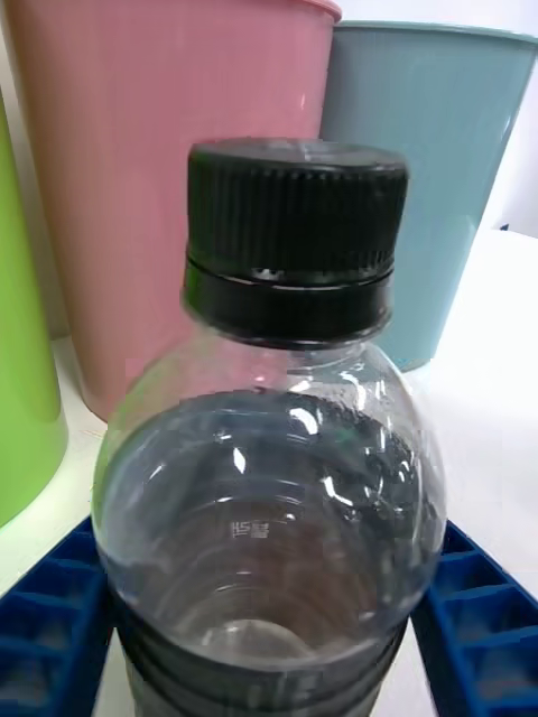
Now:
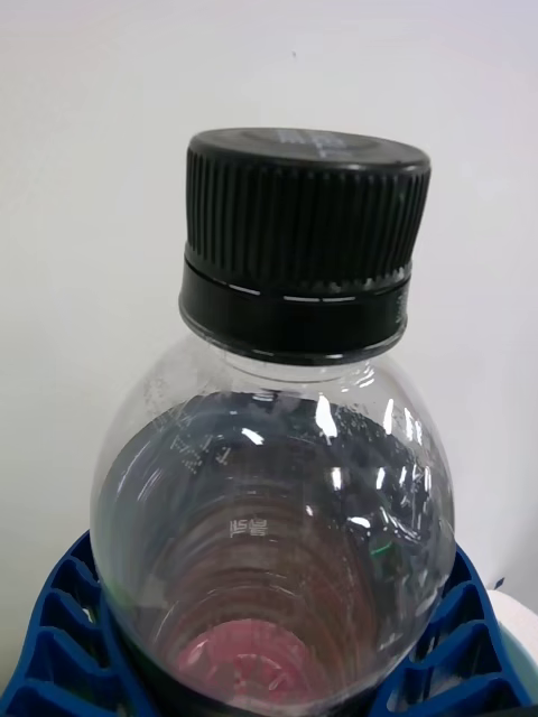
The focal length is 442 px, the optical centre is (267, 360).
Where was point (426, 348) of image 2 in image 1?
out of view
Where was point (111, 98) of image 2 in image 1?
out of view
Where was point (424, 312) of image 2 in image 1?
out of view
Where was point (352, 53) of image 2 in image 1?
out of view
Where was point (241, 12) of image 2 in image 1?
out of view
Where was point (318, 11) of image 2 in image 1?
out of view
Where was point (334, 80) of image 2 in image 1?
out of view
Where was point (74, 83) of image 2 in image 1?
out of view
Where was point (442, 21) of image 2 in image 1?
out of view
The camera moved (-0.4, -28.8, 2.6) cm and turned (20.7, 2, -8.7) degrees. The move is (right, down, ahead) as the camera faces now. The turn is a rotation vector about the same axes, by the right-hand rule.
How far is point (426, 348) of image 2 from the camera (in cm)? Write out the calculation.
Same point in image 1: out of view, so can't triangulate
Estimated depth ≈ 44.4 cm
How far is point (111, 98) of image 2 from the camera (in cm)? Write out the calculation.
Same point in image 1: out of view, so can't triangulate
Estimated depth ≈ 26.8 cm
